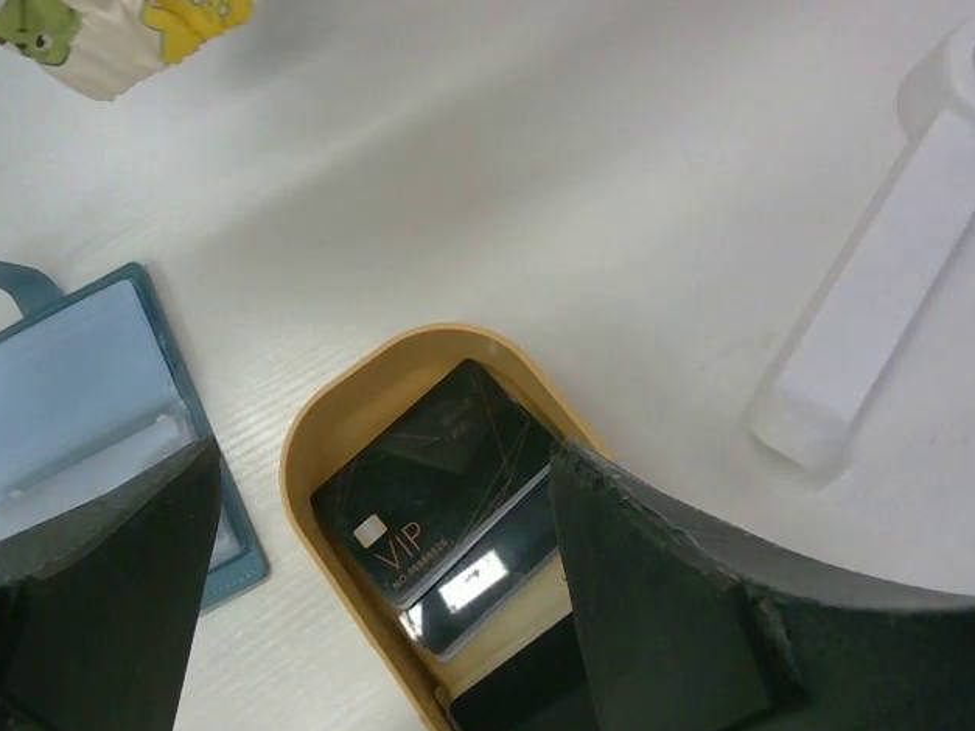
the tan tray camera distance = 10.1 in.
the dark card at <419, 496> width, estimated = 2.1 in.
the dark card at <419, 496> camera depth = 9.9 in.
